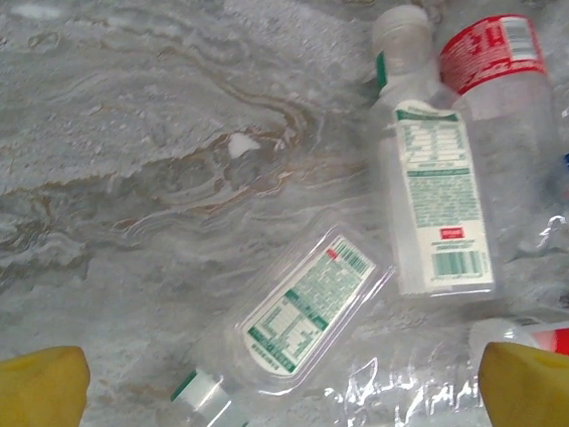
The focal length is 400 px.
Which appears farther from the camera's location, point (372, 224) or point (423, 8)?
point (423, 8)

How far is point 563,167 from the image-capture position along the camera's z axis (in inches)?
9.76

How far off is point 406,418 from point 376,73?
9.69 inches

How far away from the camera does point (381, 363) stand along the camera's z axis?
252 millimetres

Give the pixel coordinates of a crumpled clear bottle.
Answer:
(402,404)

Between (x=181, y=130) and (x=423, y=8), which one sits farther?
(x=423, y=8)

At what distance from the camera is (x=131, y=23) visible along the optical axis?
290 millimetres

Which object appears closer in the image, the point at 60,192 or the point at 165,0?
the point at 60,192

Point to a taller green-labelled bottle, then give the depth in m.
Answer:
(434,198), 0.226 m

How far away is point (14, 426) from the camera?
2.69 inches

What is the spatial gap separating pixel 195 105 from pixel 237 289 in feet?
0.437

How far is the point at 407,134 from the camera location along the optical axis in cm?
23.5

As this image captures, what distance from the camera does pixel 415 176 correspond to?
230 mm

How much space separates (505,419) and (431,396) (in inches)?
7.43

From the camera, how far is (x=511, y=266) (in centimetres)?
28.2

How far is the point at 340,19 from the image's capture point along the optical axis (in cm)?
31.8

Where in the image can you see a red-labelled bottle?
(498, 62)

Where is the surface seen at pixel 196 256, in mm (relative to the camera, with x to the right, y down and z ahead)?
(-57, 28, 254)

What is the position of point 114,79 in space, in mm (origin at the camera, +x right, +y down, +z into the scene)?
(-121, -95, 277)

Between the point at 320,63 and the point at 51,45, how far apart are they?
196 mm

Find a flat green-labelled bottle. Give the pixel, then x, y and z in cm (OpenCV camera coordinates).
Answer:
[307,308], at (1.1, 4.8, 19.7)
